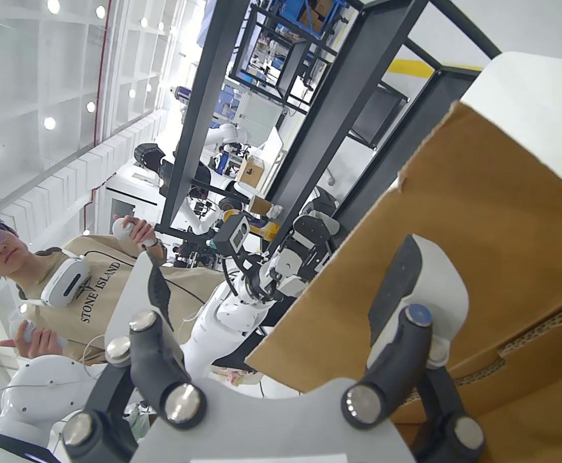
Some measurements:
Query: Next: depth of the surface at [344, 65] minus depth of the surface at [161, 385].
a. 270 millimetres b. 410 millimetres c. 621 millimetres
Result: c
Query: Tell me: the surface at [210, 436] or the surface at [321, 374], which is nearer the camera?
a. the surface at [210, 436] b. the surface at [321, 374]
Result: a
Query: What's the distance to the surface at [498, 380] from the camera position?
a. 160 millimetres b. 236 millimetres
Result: a
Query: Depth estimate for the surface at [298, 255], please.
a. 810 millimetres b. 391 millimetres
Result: b
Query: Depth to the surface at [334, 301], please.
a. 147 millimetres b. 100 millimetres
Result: a
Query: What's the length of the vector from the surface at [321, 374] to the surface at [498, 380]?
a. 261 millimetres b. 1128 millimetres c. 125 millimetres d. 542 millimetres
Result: c
